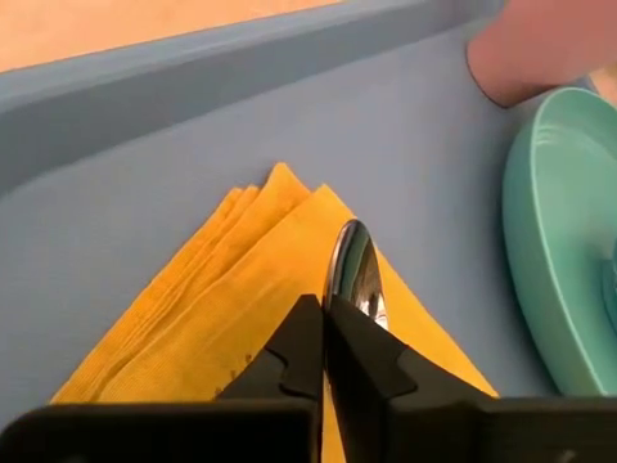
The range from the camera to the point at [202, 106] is 15.4 centimeters.
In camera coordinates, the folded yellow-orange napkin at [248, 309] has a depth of 12.7 centimeters.
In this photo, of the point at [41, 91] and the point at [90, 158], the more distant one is the point at [90, 158].
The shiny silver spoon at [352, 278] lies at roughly 12.4 centimeters from the camera.
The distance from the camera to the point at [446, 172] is 23.9 centimeters.
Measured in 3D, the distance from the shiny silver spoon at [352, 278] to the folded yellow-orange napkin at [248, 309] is 3.3 centimeters.
